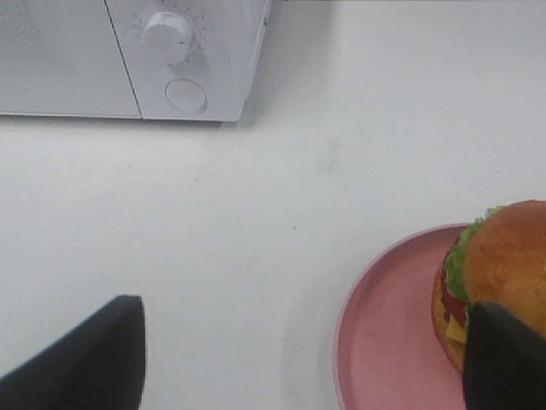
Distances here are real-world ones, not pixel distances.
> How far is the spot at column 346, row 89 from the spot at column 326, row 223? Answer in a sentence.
The Euclidean distance from the spot at column 346, row 89 to the spot at column 326, row 223 measures 0.174 m.
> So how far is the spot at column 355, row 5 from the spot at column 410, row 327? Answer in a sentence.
The distance separating the spot at column 355, row 5 and the spot at column 410, row 327 is roughly 0.427 m.
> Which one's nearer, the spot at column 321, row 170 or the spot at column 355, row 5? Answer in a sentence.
Weighing the spot at column 321, row 170 against the spot at column 355, row 5 for camera distance, the nearer is the spot at column 321, row 170.
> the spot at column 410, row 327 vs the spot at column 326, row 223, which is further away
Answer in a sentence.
Between the spot at column 410, row 327 and the spot at column 326, row 223, the greater distance from the camera belongs to the spot at column 326, row 223.
